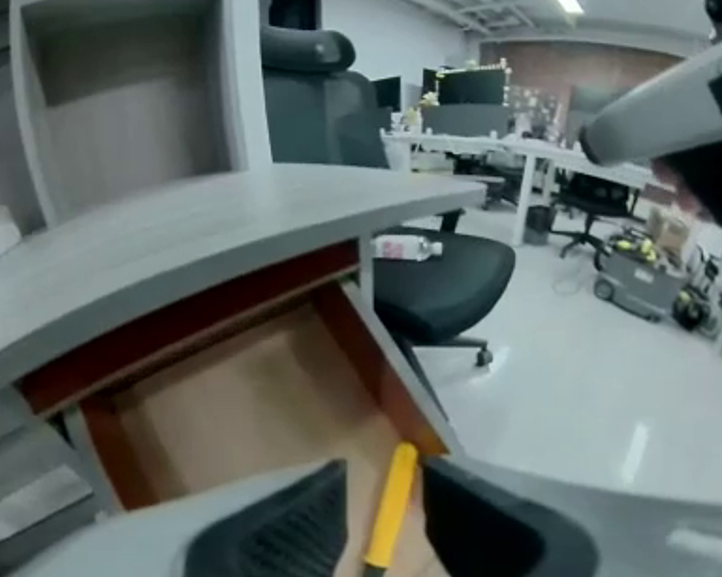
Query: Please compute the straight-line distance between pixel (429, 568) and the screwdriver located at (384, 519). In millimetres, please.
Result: Approximately 72 mm.
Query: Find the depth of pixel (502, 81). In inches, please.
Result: It's about 63.5 in away.
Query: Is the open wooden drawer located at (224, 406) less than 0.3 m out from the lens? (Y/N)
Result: Y
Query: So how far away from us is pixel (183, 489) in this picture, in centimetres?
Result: 14.0 cm, roughly.
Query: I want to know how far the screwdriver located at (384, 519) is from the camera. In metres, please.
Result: It's about 0.160 m away.
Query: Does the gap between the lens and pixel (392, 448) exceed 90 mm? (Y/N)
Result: Y
